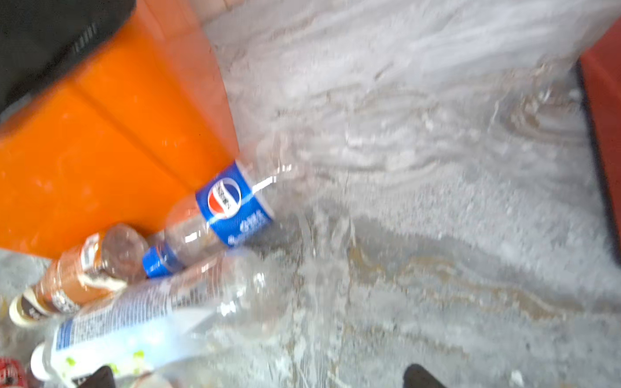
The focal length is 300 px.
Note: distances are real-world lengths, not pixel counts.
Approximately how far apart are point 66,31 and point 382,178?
223 millimetres

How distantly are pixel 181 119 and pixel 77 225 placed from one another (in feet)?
0.459

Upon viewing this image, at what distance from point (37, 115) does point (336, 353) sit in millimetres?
232

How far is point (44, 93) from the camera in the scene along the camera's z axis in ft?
0.429

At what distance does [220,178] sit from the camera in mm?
219

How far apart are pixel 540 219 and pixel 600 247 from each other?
0.030 m

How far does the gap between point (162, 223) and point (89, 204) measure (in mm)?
68

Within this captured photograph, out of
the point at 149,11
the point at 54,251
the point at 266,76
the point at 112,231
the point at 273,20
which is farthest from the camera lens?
the point at 273,20

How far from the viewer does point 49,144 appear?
156mm

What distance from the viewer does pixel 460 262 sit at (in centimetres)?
21.9

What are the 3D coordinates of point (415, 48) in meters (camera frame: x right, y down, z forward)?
(0.093, -0.126, 0.306)

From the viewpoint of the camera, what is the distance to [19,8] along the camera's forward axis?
0.343ft

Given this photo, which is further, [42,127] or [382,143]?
[382,143]

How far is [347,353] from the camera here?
20.6 cm

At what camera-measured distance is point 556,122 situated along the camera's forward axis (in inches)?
9.77

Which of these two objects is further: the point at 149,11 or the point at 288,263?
the point at 288,263

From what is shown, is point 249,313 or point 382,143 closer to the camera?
point 249,313

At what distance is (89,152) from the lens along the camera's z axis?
6.79 inches

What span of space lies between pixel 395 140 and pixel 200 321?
0.675 ft

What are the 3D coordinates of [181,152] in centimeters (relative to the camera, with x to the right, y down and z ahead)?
(-10.0, -3.0, 21.3)

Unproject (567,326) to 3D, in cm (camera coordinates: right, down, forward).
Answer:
(14.4, 7.2, 19.5)

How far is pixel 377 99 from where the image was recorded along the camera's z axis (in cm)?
29.1

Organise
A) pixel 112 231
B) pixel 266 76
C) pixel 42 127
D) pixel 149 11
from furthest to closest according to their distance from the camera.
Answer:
pixel 266 76 > pixel 112 231 > pixel 149 11 > pixel 42 127
